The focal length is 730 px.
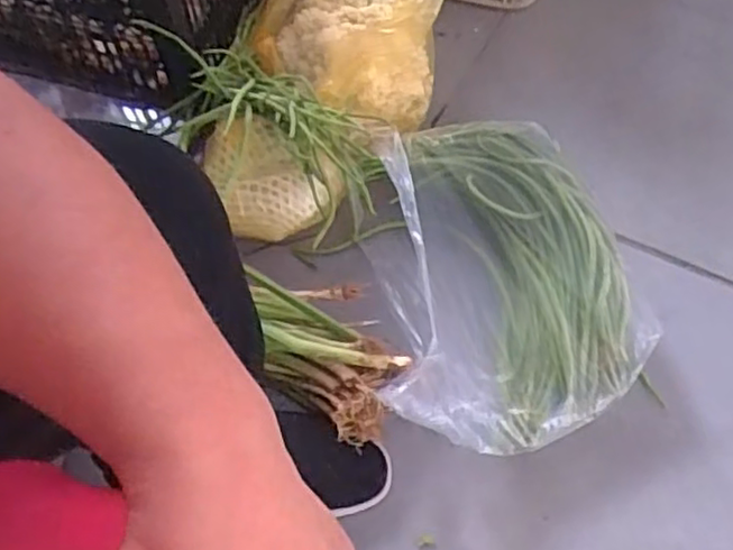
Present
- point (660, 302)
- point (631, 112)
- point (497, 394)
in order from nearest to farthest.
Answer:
point (497, 394), point (660, 302), point (631, 112)

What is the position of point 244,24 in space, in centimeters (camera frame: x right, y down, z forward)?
(-17.1, -35.2, 102.4)

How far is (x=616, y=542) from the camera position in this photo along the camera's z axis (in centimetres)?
74.9

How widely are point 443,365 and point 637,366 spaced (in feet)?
0.699

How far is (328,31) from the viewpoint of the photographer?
890 mm

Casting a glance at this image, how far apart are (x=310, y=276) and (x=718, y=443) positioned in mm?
503

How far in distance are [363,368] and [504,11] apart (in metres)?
0.635

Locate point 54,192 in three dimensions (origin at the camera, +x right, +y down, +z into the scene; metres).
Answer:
(-0.119, -0.032, 0.287)

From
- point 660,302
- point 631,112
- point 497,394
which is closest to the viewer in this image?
point 497,394

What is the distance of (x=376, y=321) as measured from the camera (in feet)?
2.608

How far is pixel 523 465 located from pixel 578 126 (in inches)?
19.14

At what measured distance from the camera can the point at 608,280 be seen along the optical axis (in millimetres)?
792

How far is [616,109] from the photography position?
104.9 cm

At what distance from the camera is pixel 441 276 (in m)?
0.845

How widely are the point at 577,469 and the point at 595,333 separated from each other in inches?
5.73

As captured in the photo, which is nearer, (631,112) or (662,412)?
(662,412)

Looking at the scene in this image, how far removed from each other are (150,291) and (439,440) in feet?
1.867

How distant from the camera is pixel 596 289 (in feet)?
2.572

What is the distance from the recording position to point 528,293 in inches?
32.16

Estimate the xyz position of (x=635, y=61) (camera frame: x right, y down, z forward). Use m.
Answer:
(0.420, -0.333, 1.104)

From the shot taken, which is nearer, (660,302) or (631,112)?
(660,302)

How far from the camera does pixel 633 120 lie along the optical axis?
40.78 inches

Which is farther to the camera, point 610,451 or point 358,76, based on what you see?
point 358,76
